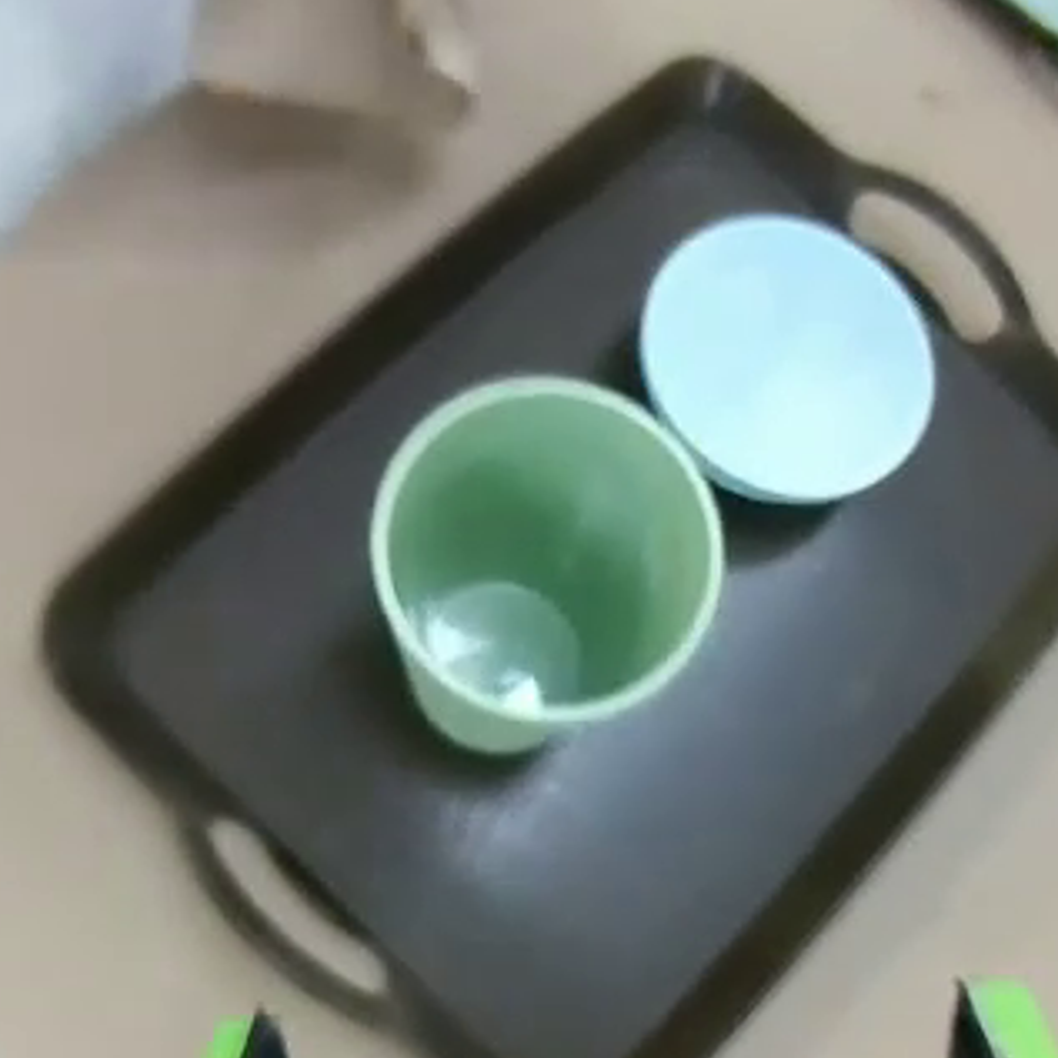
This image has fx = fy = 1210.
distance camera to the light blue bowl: 17 inches
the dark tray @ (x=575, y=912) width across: 11 inches
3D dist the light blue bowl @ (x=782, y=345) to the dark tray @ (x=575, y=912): 9 inches
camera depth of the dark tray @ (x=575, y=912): 17 inches
